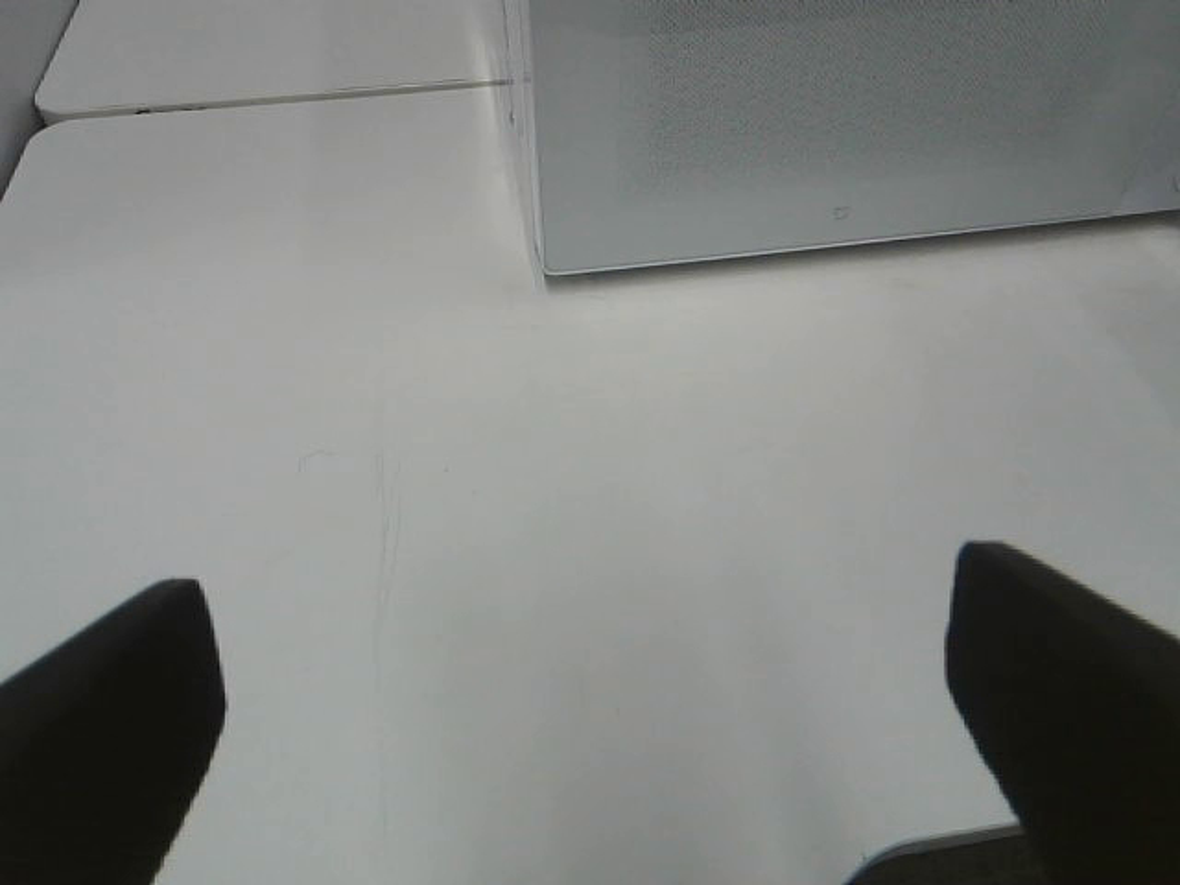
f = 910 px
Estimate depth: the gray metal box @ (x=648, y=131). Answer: 45.3 cm
